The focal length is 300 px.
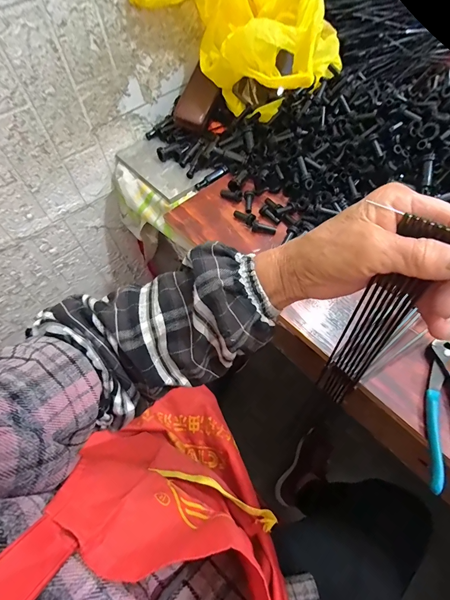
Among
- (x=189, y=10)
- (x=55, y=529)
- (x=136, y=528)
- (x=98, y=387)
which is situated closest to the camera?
(x=55, y=529)

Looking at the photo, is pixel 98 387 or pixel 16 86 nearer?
pixel 98 387

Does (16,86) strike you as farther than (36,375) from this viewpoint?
Yes

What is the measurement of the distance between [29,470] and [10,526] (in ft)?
0.106

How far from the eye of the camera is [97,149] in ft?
2.005

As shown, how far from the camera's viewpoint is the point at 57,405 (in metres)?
0.202

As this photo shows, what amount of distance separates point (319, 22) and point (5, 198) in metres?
0.598

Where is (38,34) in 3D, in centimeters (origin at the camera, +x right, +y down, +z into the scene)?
(-26.7, -37.7, 45.3)

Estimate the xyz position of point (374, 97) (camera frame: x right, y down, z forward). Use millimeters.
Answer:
(249, -336, 518)

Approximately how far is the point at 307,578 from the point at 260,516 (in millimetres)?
162

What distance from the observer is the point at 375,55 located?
617mm

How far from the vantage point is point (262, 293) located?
24.4cm

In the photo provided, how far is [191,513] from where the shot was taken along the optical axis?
228mm

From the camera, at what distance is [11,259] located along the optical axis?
2.096ft

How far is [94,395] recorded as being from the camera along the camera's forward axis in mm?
230

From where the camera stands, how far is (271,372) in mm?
1146

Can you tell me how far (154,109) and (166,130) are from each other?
47 millimetres

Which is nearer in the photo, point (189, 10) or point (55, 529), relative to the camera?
point (55, 529)

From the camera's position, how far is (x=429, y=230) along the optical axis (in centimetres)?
18.8

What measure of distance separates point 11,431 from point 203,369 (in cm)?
14.0

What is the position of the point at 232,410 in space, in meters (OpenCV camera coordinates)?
(0.027, 0.424, 1.136)

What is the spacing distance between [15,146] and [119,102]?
202mm

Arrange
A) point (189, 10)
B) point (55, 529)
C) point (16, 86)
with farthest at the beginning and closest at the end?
1. point (189, 10)
2. point (16, 86)
3. point (55, 529)
